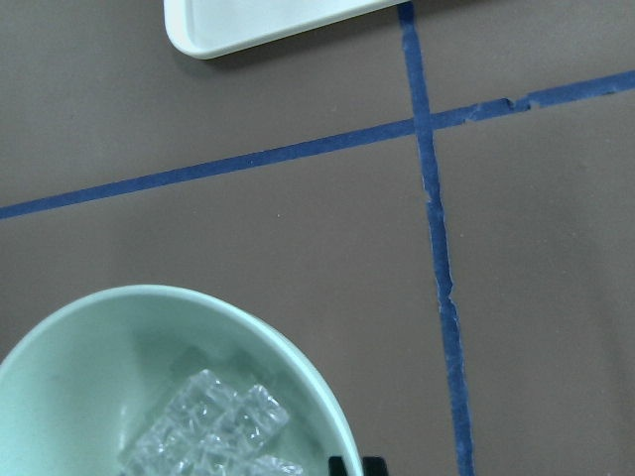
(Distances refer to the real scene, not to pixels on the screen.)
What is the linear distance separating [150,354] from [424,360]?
0.152 m

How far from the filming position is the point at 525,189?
25.8 cm

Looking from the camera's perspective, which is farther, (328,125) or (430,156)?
(328,125)

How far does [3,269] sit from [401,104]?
0.343 metres

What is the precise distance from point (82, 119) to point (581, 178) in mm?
356

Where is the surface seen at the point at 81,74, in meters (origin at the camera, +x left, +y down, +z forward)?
(0.191, -0.130, 0.369)

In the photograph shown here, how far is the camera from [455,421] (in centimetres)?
25.9

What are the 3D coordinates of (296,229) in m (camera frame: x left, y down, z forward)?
(0.015, -0.005, 0.299)

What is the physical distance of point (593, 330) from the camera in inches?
9.53

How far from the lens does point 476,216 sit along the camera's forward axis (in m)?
0.265

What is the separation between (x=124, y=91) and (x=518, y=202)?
0.964ft

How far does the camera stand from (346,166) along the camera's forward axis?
0.958ft

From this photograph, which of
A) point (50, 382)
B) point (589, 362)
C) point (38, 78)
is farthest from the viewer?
point (38, 78)

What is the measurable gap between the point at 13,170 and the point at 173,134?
15.8cm

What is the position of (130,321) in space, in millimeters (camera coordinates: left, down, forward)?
(80, 36, 195)

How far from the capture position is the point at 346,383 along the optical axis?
0.281 meters

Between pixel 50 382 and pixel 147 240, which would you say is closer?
pixel 50 382

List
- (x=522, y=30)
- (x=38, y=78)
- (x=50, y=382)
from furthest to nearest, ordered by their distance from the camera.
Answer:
(x=38, y=78), (x=522, y=30), (x=50, y=382)

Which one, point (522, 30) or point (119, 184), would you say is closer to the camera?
point (522, 30)

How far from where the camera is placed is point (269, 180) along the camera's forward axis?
308 mm

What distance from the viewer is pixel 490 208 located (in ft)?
0.863

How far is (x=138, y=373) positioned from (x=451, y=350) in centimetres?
16.7

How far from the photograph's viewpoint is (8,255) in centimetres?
37.7
